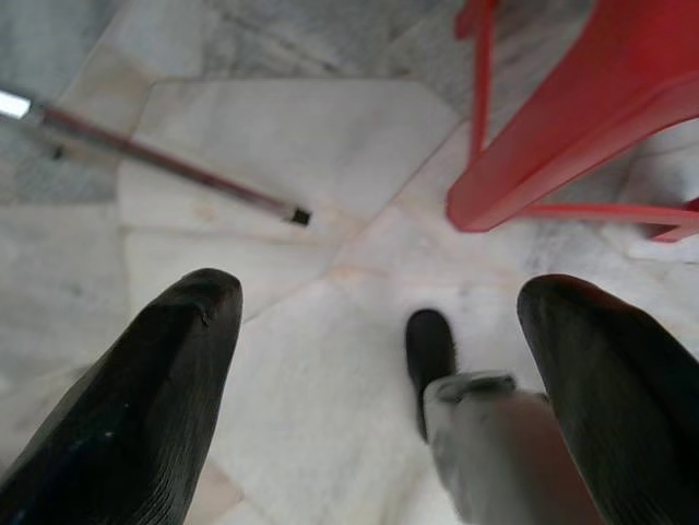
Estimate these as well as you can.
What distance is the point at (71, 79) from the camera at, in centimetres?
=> Maybe 72.5 centimetres.
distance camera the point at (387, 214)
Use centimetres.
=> Roughly 65.7 centimetres.
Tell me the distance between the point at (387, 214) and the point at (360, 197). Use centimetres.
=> Close to 4.7 centimetres.
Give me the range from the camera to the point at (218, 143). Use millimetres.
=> Maybe 679 millimetres.
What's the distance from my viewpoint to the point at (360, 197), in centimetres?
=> It's 66.0 centimetres away.
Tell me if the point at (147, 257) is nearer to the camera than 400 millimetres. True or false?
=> False
